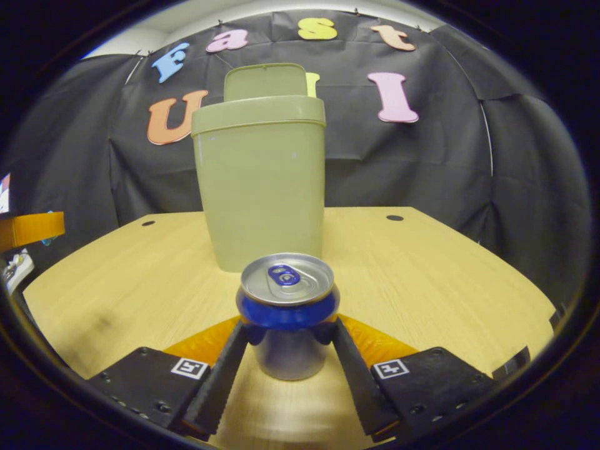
Which one's nearer, pixel (152, 112) or pixel (277, 276)?

Pixel (277, 276).

depth from camera for pixel (367, 102)

~60.1 cm.

Depth estimate for the bin at pixel (260, 187), please.

~26.9 cm.

Along the viewing direction, how far away is the can at pixel (288, 312)?

~8.9 cm.

does pixel (243, 187) exceed 21 cm in distance from the camera

Yes.

Is pixel (342, 300) at less than 10 cm from the camera?

No.

How far is the bin at pixel (260, 187) to pixel (367, 102)?

~66.6 cm.

